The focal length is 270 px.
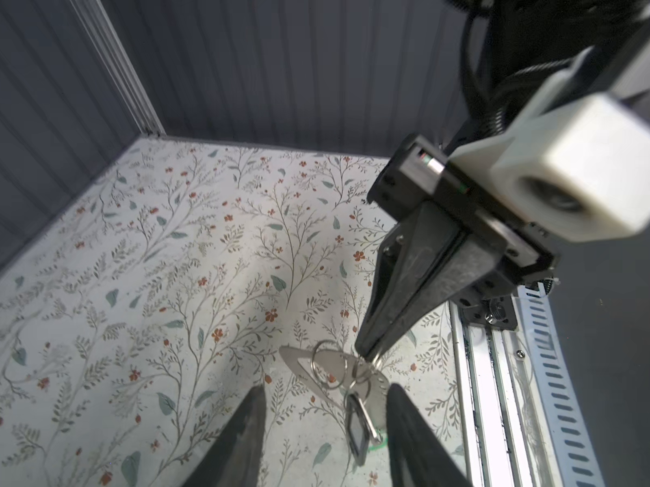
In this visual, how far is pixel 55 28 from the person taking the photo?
50.7 centimetres

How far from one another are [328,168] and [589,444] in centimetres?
53.3

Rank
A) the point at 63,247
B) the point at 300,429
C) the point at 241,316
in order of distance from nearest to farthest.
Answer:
1. the point at 300,429
2. the point at 241,316
3. the point at 63,247

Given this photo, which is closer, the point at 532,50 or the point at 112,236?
the point at 532,50

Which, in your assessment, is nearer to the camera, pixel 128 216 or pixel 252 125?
pixel 128 216

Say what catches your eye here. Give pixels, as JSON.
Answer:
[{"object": "black tag", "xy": [357, 430]}]

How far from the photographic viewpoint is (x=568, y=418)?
30.9 cm

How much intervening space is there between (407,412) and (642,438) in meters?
0.41

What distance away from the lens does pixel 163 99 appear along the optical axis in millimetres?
681

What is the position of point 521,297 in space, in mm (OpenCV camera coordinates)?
(284, 73, 398)

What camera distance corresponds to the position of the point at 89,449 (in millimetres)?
302

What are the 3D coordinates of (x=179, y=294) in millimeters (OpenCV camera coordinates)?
(-221, 72, 416)

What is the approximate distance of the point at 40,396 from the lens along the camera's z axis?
1.101ft

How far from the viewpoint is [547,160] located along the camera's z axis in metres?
0.08

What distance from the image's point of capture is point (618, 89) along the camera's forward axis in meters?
0.06

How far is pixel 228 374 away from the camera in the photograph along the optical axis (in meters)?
0.35

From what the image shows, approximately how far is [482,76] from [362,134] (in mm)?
506

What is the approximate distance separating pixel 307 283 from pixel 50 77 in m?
0.60
